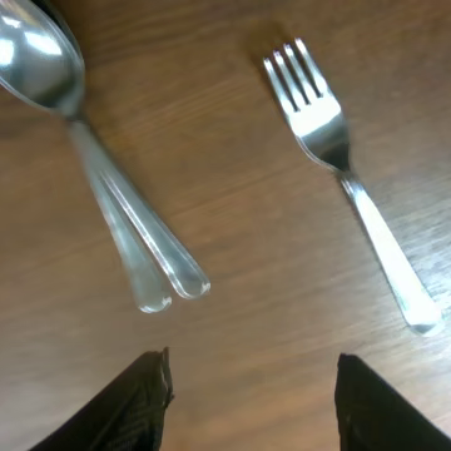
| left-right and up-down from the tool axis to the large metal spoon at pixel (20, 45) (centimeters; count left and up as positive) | [10.8, 6.9] |
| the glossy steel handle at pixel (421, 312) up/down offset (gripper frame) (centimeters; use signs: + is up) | -8.4 |
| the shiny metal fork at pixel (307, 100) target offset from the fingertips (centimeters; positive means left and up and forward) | [-3.1, 4.1, 14.9] |
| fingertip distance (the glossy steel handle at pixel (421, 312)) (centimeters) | 19.2 |
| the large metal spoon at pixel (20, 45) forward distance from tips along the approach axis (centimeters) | 13.6 |
